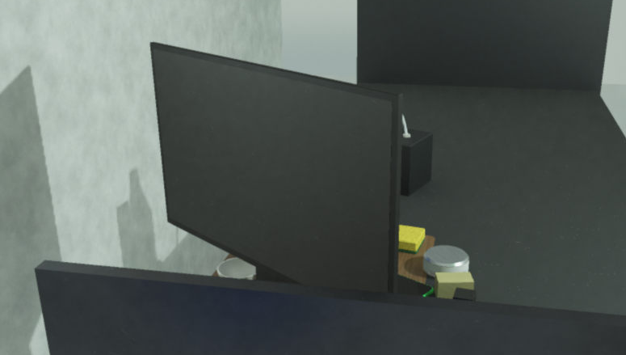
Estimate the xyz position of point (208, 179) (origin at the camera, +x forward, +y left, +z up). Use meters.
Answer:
(1.133, 0.166, -0.004)

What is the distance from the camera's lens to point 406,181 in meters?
1.710

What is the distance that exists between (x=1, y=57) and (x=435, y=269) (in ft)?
2.752

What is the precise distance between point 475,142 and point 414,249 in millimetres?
761

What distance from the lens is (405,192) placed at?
5.647 feet

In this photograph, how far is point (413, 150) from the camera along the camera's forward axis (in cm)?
169.4

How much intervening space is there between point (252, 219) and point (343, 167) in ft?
0.752

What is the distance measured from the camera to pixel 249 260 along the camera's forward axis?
1.112 meters

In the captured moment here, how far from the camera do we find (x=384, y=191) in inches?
33.91

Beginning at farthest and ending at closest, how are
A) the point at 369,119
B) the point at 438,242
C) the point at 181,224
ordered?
the point at 438,242 > the point at 181,224 > the point at 369,119

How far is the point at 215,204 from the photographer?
1138 millimetres

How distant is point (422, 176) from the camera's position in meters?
1.768

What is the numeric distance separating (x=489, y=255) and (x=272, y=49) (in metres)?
1.530

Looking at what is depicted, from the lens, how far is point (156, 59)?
3.775ft

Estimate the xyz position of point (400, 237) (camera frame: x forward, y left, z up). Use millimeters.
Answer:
(1451, -177, -122)

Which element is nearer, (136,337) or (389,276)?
(136,337)

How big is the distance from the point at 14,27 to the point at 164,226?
757 mm

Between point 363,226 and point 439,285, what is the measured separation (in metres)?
0.408

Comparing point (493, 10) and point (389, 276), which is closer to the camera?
point (389, 276)

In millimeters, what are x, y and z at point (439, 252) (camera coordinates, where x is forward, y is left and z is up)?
(1366, -241, -144)

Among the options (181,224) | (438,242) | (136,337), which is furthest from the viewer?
(438,242)

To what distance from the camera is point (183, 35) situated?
1879 mm

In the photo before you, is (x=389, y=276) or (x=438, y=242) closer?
(x=389, y=276)
